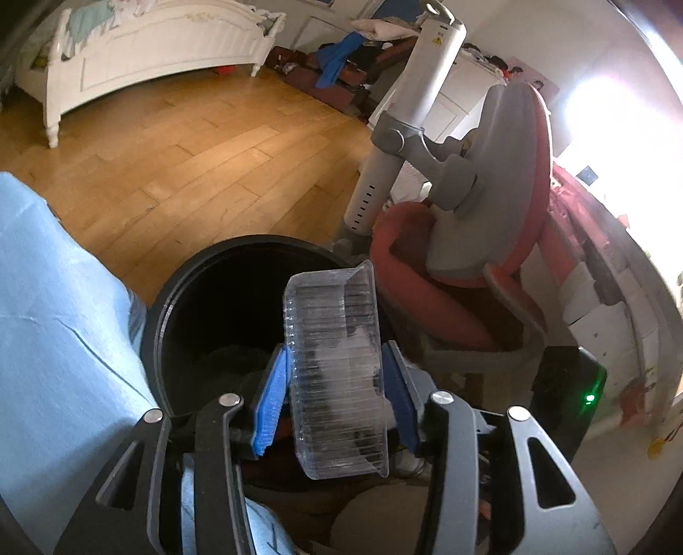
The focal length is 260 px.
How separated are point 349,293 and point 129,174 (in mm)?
1109

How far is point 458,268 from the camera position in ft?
1.365

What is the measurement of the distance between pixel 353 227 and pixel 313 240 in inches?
15.45

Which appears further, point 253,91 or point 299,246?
point 253,91

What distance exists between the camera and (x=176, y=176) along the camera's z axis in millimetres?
844

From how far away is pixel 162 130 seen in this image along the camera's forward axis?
925mm

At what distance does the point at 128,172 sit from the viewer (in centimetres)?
73.0

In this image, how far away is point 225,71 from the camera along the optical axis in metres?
1.545

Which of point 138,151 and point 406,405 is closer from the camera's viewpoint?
point 406,405

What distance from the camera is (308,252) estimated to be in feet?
1.036

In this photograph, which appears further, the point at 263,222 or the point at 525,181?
the point at 263,222

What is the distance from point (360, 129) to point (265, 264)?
85.12 inches

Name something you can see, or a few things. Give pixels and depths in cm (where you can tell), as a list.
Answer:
- wood floor (192, 162): 91.8 cm
- white bed (150, 56)
- green light (590, 399)
- black round bin (171, 308): 20.7 cm
- clear ribbed plastic tray (337, 384)

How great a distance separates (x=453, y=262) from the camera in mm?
430

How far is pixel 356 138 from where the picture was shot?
6.012 ft

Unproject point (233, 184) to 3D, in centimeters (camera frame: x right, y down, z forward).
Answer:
(-41.6, -41.4, 96.6)

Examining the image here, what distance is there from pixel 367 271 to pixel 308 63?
9.413ft

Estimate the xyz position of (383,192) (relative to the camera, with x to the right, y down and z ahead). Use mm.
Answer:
(110, -209, 559)
